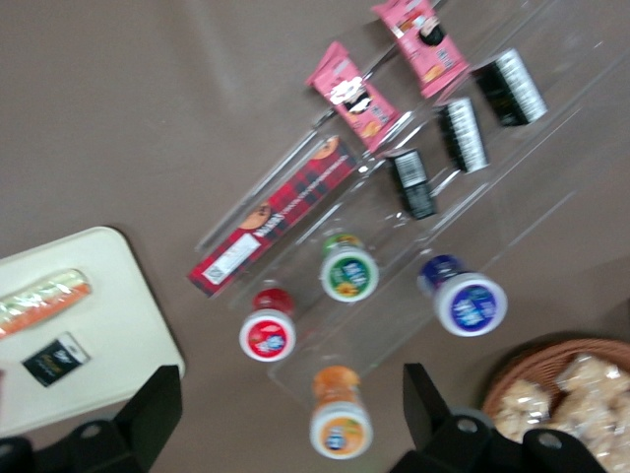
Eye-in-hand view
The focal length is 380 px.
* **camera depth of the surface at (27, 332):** 0.570m
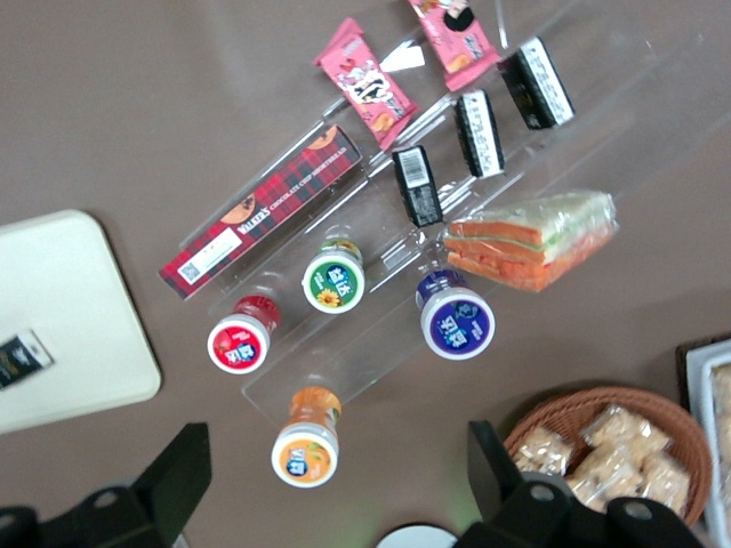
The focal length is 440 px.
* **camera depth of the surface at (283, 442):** 0.362m
